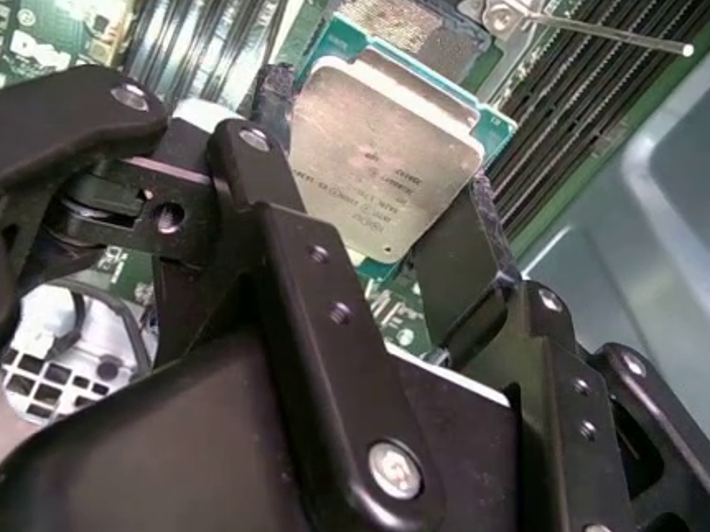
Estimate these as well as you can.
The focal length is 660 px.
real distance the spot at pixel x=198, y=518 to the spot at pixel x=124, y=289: 24 cm.
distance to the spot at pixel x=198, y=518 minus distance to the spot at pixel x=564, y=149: -18 cm.
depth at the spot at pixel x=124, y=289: 28 cm.
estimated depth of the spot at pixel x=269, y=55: 22 cm.
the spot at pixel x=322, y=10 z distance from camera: 21 cm.
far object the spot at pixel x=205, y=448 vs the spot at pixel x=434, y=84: The spot at pixel x=434, y=84.
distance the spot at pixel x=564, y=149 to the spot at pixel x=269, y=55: 11 cm.
